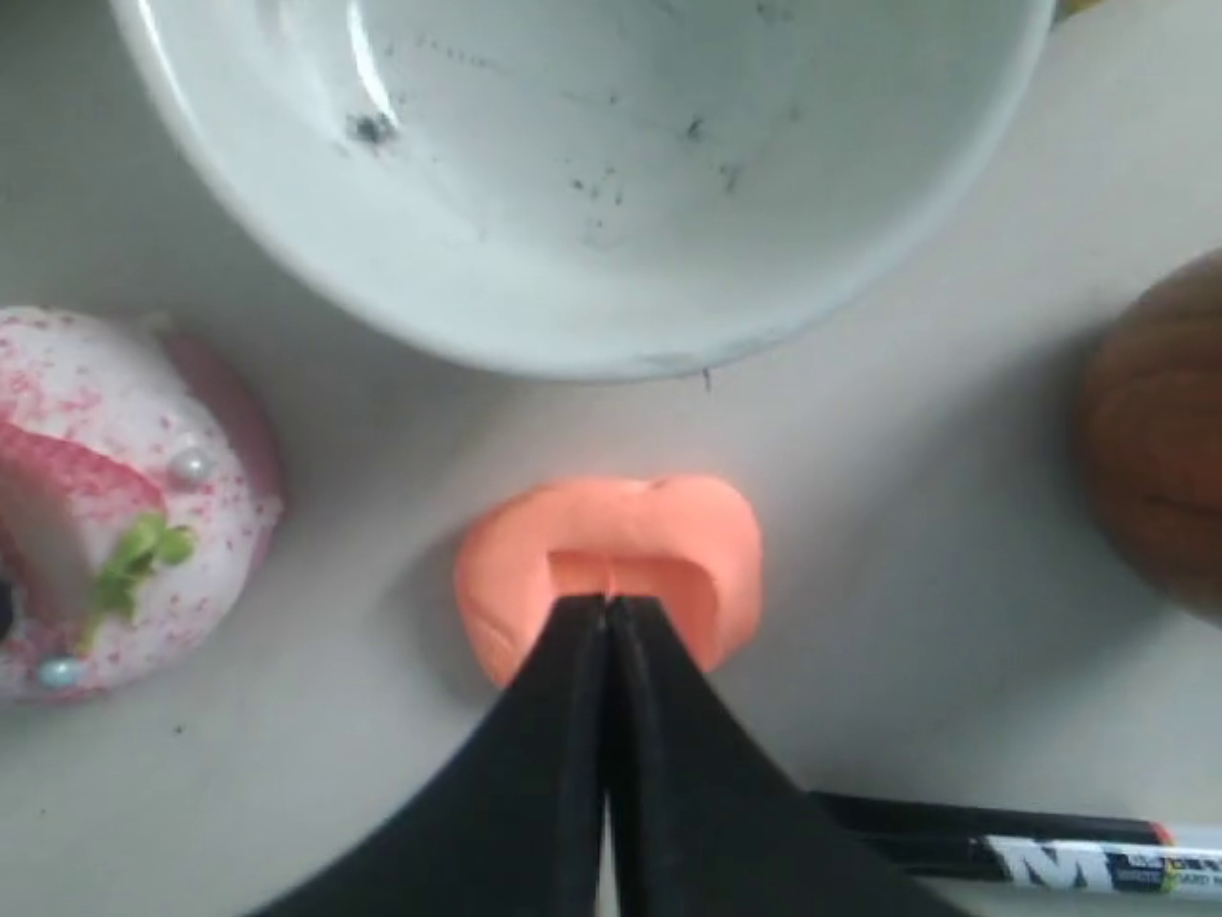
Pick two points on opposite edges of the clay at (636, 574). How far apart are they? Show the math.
Real size ~ 6.2 cm
Endpoints: (453, 586), (761, 566)
Size in pixels = sqrt((761 - 453)**2 + (586 - 566)**2) = 309 px
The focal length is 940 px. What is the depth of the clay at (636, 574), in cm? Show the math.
Distance = focal length * real size / size in pixels = 940 * 6.2 / 309 = 18.9 cm
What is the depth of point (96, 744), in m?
0.192
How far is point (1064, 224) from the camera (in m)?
0.191
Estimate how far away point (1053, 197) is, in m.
0.190
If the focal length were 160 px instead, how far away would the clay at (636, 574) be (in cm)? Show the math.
Distance = focal length * real size / size in pixels = 160 * 6.2 / 309 = 3.2 cm
